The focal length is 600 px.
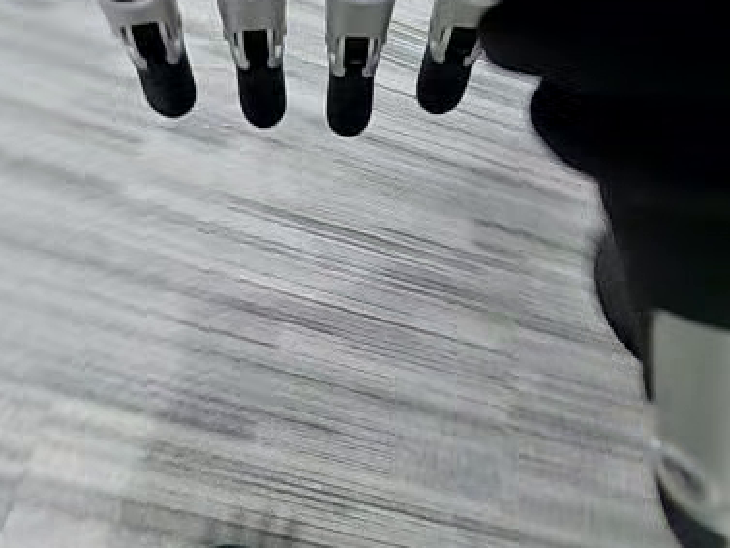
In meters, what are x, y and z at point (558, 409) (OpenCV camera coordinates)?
(0.188, 0.132, 0.603)

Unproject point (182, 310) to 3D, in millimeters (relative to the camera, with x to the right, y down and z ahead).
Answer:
(-172, 34, 567)

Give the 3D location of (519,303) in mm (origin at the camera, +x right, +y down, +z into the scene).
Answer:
(159, 30, 632)

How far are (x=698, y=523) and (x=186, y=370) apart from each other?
0.478m

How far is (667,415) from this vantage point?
0.123m

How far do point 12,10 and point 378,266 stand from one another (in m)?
0.474

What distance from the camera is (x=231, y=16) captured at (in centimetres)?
15.4

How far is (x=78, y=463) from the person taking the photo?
0.510 m

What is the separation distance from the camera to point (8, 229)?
1.826ft

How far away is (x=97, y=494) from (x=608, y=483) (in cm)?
46.1

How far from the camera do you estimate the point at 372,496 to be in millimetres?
551

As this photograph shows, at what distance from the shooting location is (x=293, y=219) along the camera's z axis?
0.617 m

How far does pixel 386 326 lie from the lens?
0.598 meters

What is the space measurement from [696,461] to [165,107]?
0.527 ft

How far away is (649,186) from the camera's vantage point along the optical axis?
0.062m

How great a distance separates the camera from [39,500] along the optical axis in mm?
495

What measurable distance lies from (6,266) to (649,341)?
57.6 cm

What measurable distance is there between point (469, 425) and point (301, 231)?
0.250 m
